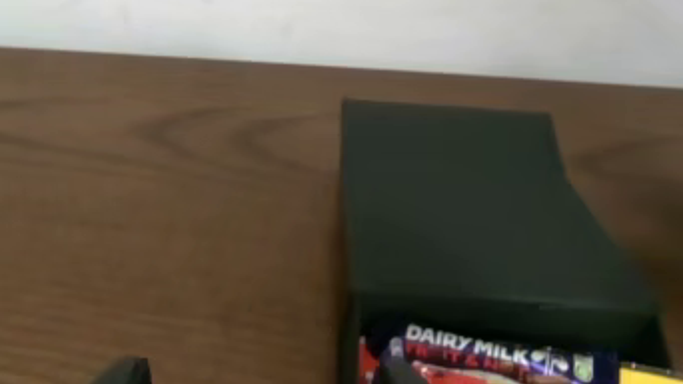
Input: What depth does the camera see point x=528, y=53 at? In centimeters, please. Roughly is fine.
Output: 68 cm
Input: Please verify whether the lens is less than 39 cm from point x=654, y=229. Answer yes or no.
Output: No
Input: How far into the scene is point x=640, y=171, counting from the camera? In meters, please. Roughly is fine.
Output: 0.62 m
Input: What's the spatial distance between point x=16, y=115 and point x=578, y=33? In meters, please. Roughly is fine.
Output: 0.55 m
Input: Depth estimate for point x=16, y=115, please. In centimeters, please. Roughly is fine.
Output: 58 cm
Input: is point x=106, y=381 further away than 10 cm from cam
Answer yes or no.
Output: No
